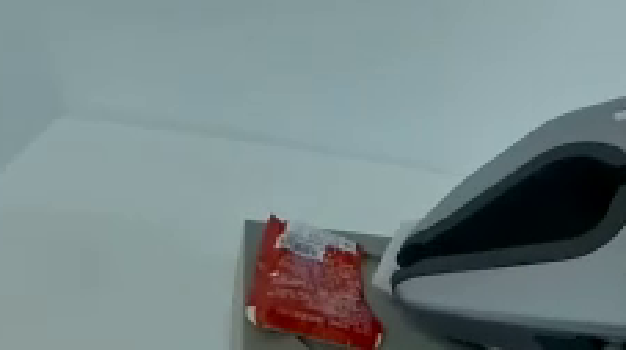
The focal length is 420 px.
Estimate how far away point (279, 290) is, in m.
0.170
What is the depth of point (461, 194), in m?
0.170
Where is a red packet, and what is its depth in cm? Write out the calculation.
Location: (310, 285)
Edges: (256, 270), (366, 297)
Span in the image = √((366 - 256)² + (297 - 270)²) = 113 px
Actual span ≈ 5.1 cm
Depth = focal length × actual span / span in the image = 420 × 5.1 / 113 = 19.0 cm
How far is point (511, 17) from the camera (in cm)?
45.8
